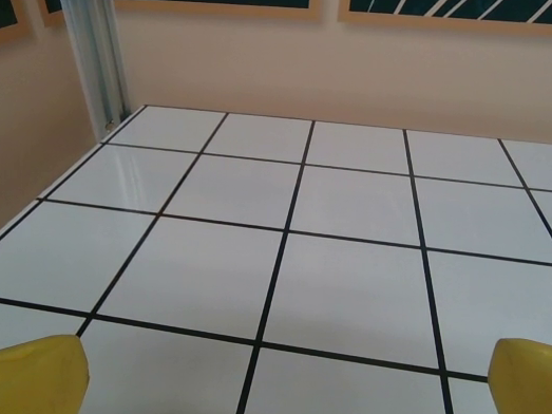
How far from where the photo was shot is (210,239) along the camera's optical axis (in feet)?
0.993

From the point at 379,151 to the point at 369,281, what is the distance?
7.20 inches

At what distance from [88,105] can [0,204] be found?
0.175 meters

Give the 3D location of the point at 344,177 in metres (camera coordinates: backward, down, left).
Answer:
(-0.375, -0.026, -0.062)

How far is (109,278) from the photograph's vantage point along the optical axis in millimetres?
269

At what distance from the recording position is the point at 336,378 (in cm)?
21.4

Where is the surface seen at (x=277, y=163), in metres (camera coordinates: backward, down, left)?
(-0.394, -0.041, -0.001)

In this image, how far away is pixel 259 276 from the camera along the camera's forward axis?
0.273m

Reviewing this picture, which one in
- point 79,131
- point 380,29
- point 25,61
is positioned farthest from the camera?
point 79,131

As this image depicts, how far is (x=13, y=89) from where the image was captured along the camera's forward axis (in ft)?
1.229

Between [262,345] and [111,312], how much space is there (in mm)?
93

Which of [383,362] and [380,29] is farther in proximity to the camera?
[380,29]

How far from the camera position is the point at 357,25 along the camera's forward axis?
430mm

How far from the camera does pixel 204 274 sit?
10.77 inches

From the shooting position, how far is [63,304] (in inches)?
9.89

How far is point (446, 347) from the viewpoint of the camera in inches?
9.04

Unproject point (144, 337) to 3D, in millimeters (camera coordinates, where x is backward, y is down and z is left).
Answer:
(-233, 73, 73)

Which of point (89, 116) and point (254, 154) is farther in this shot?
point (89, 116)

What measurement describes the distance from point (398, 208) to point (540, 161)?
7.19 inches

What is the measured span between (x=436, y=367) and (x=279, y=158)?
0.237 m

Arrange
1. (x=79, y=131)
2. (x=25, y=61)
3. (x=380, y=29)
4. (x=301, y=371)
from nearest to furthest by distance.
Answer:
(x=301, y=371) → (x=25, y=61) → (x=380, y=29) → (x=79, y=131)

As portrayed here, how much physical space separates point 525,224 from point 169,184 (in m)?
0.291

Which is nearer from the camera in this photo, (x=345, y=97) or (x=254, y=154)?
(x=254, y=154)
